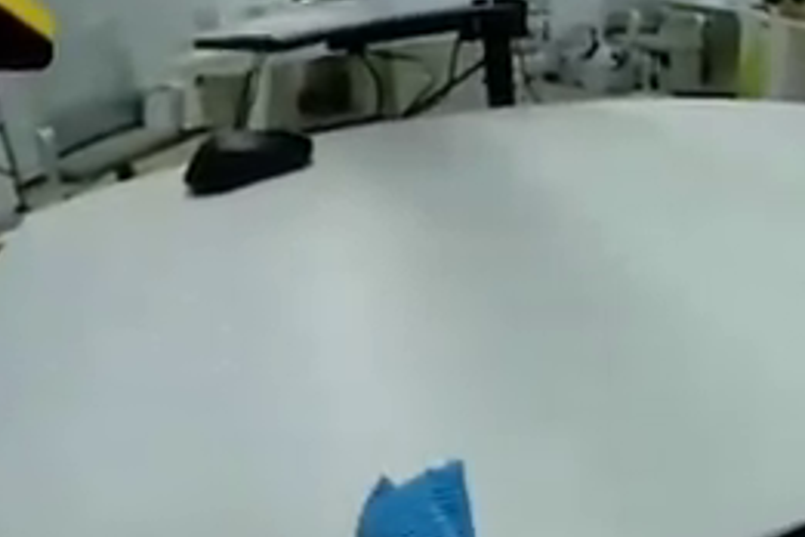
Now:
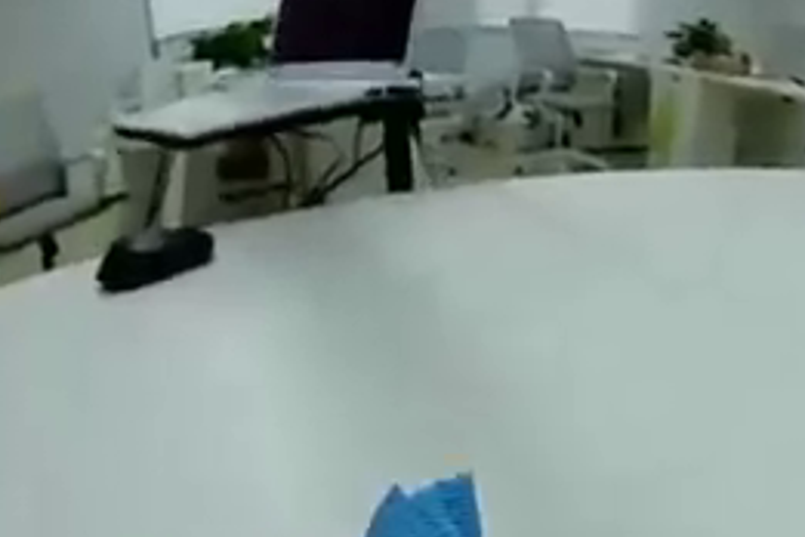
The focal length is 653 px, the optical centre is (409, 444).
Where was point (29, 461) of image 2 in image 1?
[101, 366]
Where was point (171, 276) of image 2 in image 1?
[264, 179]
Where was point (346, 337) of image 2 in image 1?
[462, 240]
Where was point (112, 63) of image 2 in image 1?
out of view
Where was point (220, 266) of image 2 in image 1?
[318, 171]
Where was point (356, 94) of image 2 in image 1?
[459, 3]
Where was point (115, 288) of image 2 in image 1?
[203, 190]
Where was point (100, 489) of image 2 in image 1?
[183, 393]
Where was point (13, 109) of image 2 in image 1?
[86, 43]
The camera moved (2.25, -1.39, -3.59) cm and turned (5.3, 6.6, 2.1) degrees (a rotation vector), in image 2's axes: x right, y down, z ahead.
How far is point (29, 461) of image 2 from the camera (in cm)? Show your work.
Same point in image 1: (101, 366)
Lens distortion: too large to triangulate
Depth ~ 29.4 cm
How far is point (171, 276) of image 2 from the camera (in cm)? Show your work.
Same point in image 1: (264, 179)
Lens distortion: too large to triangulate
Depth ~ 48.4 cm
